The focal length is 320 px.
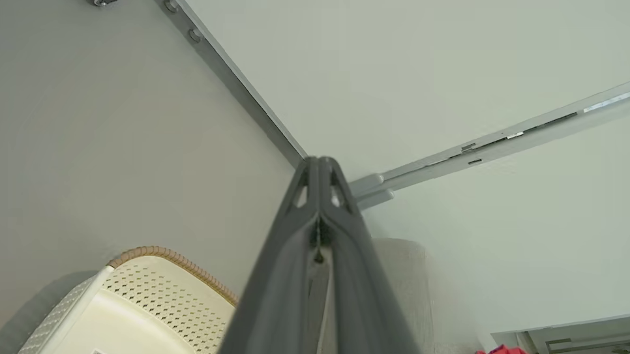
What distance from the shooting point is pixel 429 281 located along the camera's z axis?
0.669m

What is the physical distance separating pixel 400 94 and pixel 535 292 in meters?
0.976

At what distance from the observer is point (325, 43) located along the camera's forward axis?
70.7 centimetres

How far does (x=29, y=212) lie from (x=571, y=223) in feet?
4.171

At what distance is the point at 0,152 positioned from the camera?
1.336ft

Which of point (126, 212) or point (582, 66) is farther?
point (582, 66)

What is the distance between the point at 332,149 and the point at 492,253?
26.34 inches

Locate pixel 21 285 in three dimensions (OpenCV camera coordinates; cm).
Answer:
(-37.0, 13.9, 39.3)

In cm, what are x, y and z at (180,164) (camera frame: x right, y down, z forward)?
(-27.5, -2.6, 65.1)

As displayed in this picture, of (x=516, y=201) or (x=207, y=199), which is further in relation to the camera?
(x=516, y=201)

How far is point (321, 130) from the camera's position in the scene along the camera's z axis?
2.861 feet

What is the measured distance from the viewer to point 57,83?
1.606 ft

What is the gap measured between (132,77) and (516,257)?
1237 millimetres

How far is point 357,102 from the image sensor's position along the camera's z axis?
797 mm

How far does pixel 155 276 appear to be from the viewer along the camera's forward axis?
434 mm

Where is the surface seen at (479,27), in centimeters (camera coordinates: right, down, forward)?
(34.1, -31.0, 63.6)

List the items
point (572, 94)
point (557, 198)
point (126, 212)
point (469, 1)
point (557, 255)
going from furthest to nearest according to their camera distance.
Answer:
point (557, 255) > point (557, 198) > point (572, 94) > point (469, 1) > point (126, 212)

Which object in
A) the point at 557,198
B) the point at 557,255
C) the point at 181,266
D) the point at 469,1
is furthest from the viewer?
the point at 557,255

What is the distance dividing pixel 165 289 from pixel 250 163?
426mm

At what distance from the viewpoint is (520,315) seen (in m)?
1.326

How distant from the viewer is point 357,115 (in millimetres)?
823

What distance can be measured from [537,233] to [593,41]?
1.979ft

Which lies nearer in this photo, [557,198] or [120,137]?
[120,137]
